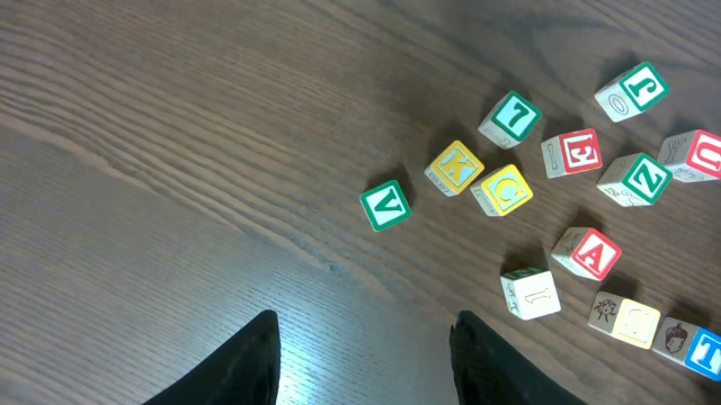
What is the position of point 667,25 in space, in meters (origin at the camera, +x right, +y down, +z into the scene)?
(0.260, -0.152, 0.310)

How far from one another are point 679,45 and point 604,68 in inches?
2.68

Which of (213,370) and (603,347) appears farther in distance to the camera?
(603,347)

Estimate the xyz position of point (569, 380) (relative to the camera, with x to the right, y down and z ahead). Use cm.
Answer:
(16.7, 14.5, 29.4)

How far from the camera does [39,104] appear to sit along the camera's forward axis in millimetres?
302

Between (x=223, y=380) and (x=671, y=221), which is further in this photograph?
(x=671, y=221)

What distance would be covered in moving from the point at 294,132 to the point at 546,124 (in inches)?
8.29

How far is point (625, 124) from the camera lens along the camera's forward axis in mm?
305

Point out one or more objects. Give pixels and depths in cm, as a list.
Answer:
- green cube (385, 205): 26.9 cm

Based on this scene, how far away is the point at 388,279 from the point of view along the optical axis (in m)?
0.297

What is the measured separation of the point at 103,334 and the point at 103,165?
5.42 inches

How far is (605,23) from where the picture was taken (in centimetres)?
31.0

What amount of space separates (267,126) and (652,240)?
0.333 metres

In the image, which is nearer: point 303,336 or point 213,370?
point 213,370

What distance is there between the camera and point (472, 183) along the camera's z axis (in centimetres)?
30.0

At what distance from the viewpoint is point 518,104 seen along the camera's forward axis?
0.901 ft

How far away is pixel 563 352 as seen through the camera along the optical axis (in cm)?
29.5

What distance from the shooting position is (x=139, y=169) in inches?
11.81
